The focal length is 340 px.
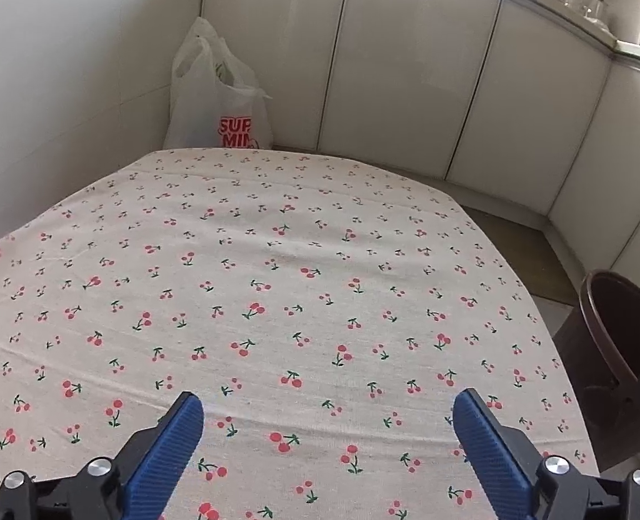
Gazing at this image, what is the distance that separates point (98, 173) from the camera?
0.584 m

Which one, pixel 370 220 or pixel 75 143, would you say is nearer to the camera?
pixel 370 220

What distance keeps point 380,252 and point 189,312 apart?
0.188 metres

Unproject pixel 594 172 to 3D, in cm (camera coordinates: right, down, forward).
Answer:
(79.3, -29.1, 74.5)

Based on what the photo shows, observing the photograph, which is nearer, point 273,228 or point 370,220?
point 273,228

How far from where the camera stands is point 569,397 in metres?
0.223

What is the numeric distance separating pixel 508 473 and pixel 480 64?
0.994 meters

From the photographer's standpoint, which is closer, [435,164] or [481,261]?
[481,261]

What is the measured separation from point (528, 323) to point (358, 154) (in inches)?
31.50

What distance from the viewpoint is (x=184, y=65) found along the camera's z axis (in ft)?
2.260

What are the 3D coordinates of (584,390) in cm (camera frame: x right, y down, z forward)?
(28.6, 12.9, 26.7)

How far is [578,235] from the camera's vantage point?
0.804 m

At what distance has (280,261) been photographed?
0.306 m

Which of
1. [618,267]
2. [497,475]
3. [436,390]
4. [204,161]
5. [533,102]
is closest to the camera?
[497,475]

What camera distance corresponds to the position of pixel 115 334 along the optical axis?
0.216 m

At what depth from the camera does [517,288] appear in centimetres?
33.5

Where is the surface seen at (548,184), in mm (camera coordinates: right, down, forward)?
(734, -272, 918)

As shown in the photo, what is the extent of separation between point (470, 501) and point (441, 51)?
0.960 meters

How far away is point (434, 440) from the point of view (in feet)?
0.619

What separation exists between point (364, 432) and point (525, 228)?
1.119 meters

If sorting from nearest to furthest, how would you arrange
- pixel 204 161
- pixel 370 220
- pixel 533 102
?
pixel 370 220 → pixel 204 161 → pixel 533 102

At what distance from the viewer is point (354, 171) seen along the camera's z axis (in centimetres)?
48.0

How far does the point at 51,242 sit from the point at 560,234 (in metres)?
1.215
